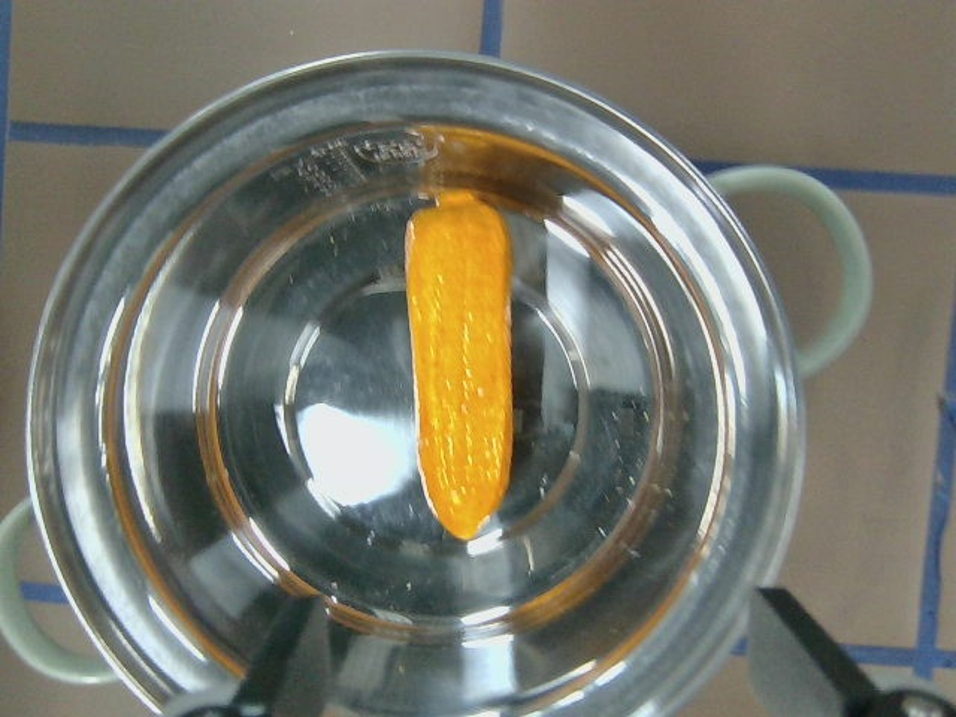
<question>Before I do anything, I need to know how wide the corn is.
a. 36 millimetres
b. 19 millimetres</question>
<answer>a</answer>
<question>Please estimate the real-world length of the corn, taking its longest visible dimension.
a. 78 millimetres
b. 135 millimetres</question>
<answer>b</answer>
